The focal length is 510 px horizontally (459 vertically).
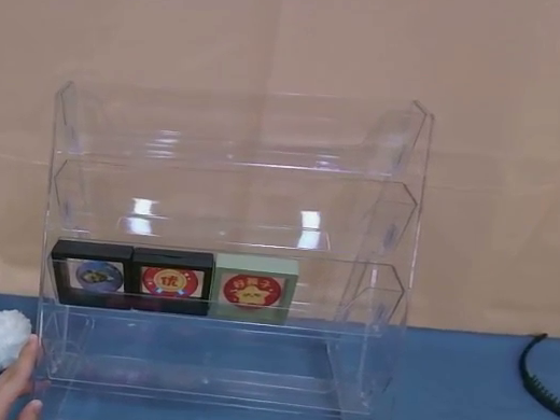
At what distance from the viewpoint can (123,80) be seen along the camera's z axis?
481 millimetres

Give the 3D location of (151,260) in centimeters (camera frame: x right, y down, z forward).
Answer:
(-10.8, 4.7, 42.4)

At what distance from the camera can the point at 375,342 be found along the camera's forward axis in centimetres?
49.9

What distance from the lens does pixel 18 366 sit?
380mm

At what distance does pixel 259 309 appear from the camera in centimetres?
47.4

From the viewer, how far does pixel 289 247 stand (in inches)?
23.89

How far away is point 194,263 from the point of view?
43.3 cm

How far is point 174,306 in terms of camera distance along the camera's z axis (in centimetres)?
46.8

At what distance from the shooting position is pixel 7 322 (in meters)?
0.503

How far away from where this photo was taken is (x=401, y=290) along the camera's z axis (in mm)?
458
